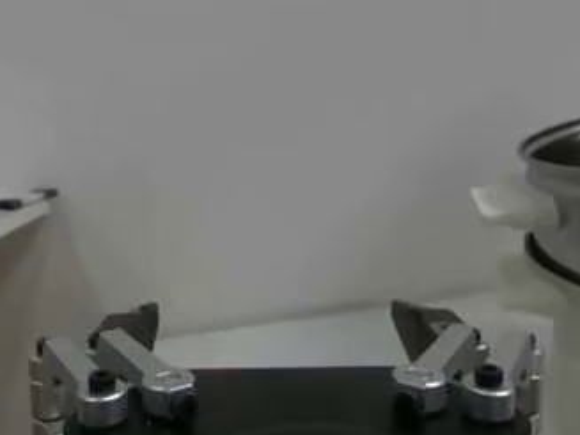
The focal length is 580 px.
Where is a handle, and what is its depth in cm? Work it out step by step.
Location: (511, 203)
Endpoints: (476, 205), (556, 205)
Size in the image = 556 - 476 = 80 px
Physical size ≈ 4.9 cm
Depth = focal length · physical size / size in the image = 580 · 4.9 / 80 = 35.5 cm
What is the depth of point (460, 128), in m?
0.696
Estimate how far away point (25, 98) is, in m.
0.739
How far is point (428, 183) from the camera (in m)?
0.711
